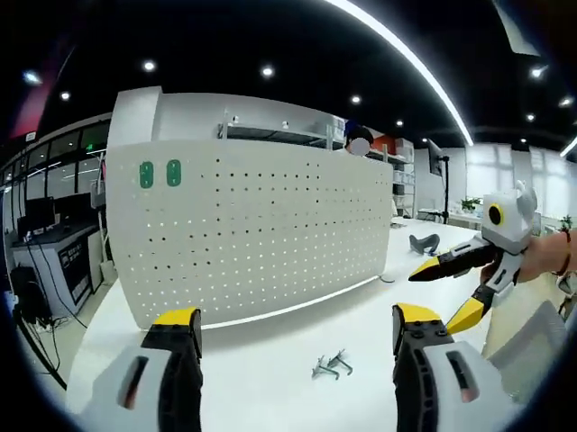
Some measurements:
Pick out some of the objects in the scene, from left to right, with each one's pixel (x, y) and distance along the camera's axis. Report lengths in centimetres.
green plastic holder: [146, 168], 23.7 cm
green plastic holder: [174, 166], 26.2 cm
metal shelving unit: [227, 129], 199.8 cm
white pegboard: [232, 230], 32.9 cm
metal shelving unit: [399, 164], 417.9 cm
dark gray plastic object: [432, 241], 77.2 cm
black computer monitor: [435, 155], 154.5 cm

